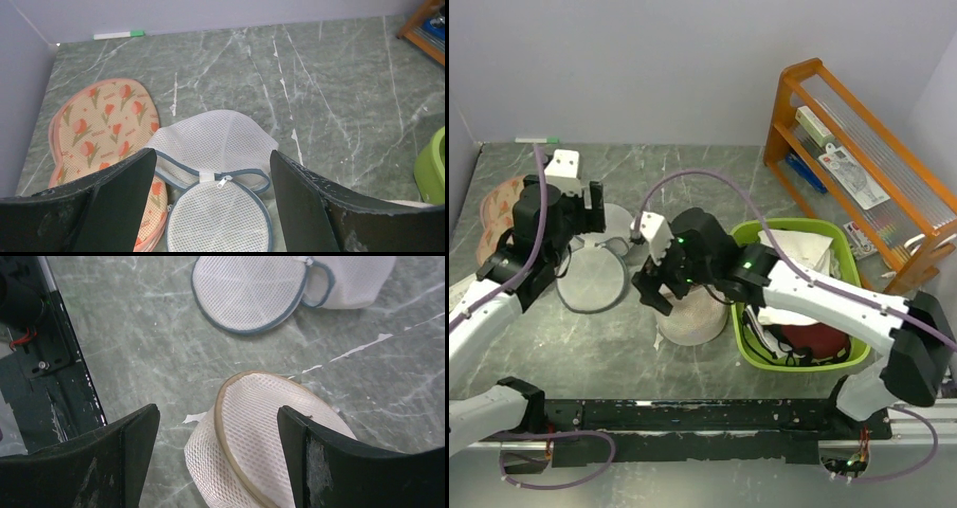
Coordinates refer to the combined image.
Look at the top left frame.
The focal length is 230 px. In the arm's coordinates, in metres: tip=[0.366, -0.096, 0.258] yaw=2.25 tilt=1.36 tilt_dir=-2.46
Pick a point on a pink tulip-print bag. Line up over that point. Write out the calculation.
Pink tulip-print bag: pixel (99, 126)
Where the gripper would land: (222, 204)
Offset right in the picture ≈ -0.228 m
Offset up in the picture ≈ 0.136 m
Picture right, in the arm's axes = (cos(yaw), sin(yaw)) = (cos(2.25), sin(2.25)) = (-0.628, 0.778)
Picture up, in the arm's axes = (-sin(yaw), cos(yaw)) = (-0.778, -0.628)
Move = offset right × picture right + offset up × picture up = -0.228 × (-0.628, 0.778) + 0.136 × (-0.778, -0.628) = (0.037, -0.263) m
Target = tip + move = (0.366, -0.096) + (0.037, -0.263) = (0.403, -0.359) m
Length of the move = √(0.037² + (-0.263)²) = 0.266 m
Lined up already (within 0.02 m)? 0.266 ≥ 0.02, so no
